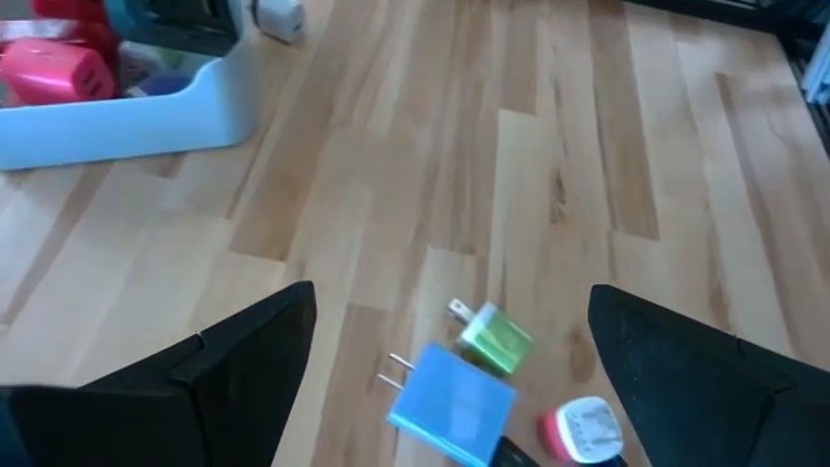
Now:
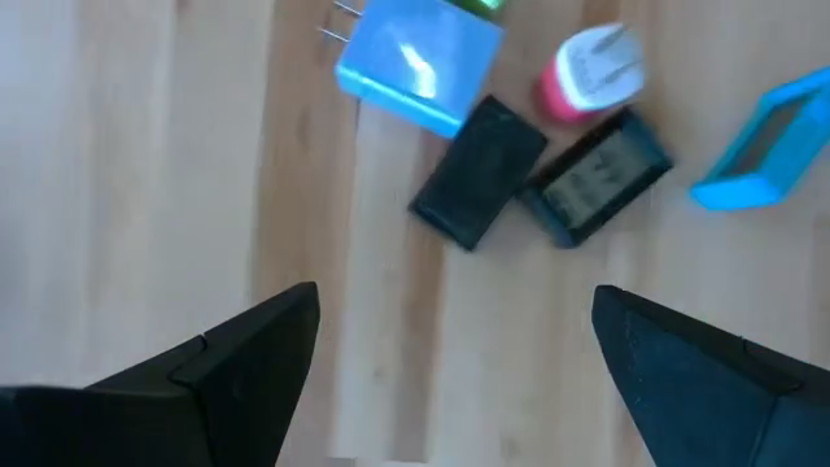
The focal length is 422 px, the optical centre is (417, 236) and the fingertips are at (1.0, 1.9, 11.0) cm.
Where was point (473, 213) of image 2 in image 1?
out of view
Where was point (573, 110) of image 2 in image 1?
[572, 459]
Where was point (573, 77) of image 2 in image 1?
[571, 435]
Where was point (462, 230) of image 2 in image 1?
out of view
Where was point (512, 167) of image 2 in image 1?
out of view
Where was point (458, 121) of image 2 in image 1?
[483, 463]
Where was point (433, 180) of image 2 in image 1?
out of view
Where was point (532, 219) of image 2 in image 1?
out of view
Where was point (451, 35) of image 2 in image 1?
[478, 395]
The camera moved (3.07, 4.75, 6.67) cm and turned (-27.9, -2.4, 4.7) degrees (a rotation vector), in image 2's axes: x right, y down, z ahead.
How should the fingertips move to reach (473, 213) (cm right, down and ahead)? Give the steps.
Same point in image 1: out of view, so can't triangulate
Estimated depth ≈ 17.7 cm
Right of the camera = (x − centre x) × depth ÷ focal length = (473 − 417) × 17.7 ÷ 422 = 2.3 cm
Down from the camera = (y − centre y) × depth ÷ focal length = (213 − 236) × 17.7 ÷ 422 = -1.0 cm
Offset = (right, down, depth) − fingertips = (2.3, -1.0, 17.7) − (1.0, 1.9, 11.0) = (1.3, -2.9, 6.7) cm
Would the fingertips close on that exact spot? no
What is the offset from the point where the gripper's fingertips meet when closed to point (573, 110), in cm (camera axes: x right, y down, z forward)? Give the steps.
Same point in image 1: (572, 459)
Lens distortion: small
With the camera's turn undone = (572, 459) rotated by (27.9, 2.4, -4.7) degrees = (582, 225)
Parallax in y = 225 − 110 = 115 px
Pixels from centre = 225 − 236 = -11 px
Depth = (focal length × move down − pixels from centre × move ahead) ÷ parallax = (422 × 4.75 − (-11) × 6.67) ÷ 115 = (2004.5 − (-73.37)) ÷ 115 = 2077.87 ÷ 115 = 18.1 cm
Right of the camera = (x − centre x) × depth ÷ focal length = (573 − 417) × 18.1 ÷ 422 = 6.7 cm
Down from the camera = (y − centre y) × depth ÷ focal length = (110 − 236) × 18.1 ÷ 422 = -5.4 cm
Offset = (right, down, depth) − fingertips = (6.7, -5.4, 18.1) − (1.0, 1.9, 11.0) = (5.7, -7.3, 7.1) cm
Would the fingertips close on that exact spot? no
